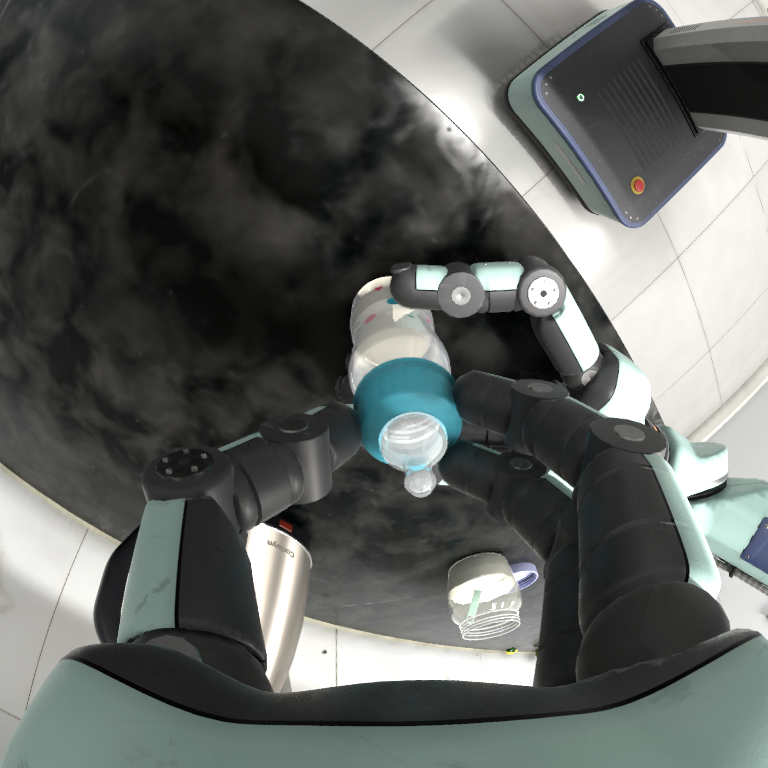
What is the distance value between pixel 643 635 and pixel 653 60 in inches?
44.50

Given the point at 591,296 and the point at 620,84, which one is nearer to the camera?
the point at 591,296

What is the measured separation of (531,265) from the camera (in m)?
0.171

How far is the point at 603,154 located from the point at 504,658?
131.7 centimetres

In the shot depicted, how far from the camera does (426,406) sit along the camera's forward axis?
0.138 metres

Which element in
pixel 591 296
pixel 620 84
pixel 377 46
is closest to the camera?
pixel 591 296

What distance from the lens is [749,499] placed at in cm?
18.1

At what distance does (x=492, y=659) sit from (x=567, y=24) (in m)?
1.787

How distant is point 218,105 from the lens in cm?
16.0

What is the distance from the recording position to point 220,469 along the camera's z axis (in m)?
0.091

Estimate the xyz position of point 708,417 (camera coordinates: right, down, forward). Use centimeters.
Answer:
(187.2, 19.3, 159.7)

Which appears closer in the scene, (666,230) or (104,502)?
(104,502)

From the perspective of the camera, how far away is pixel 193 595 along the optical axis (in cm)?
5.2

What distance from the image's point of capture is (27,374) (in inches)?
9.79

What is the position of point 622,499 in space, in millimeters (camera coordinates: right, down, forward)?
(46, 22, 60)

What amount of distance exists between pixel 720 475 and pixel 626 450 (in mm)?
248

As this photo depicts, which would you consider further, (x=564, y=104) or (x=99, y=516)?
(x=564, y=104)

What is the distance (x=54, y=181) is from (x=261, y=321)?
7.69 inches

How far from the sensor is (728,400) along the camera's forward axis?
60.00 inches

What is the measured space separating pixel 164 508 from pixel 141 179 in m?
0.215

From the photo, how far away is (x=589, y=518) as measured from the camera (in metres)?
0.065

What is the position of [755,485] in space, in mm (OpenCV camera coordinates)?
(299, 82, 189)

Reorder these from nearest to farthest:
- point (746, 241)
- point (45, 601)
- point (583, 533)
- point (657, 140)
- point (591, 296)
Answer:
point (583, 533), point (591, 296), point (45, 601), point (657, 140), point (746, 241)
